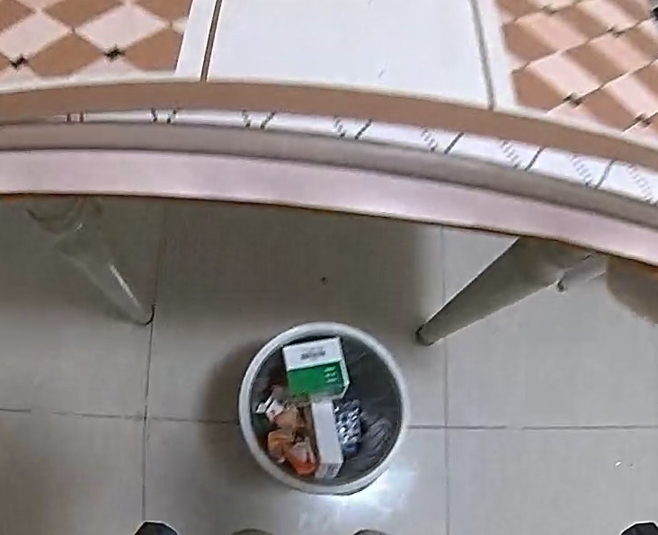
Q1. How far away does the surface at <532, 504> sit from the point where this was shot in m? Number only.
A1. 1.039

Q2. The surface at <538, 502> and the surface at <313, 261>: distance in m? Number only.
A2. 0.712

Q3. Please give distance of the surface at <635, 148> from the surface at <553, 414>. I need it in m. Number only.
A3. 0.871

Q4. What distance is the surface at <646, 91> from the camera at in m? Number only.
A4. 0.435

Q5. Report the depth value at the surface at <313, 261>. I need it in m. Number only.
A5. 1.135

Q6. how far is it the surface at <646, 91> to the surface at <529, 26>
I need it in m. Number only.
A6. 0.127

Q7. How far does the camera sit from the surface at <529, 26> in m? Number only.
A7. 0.430

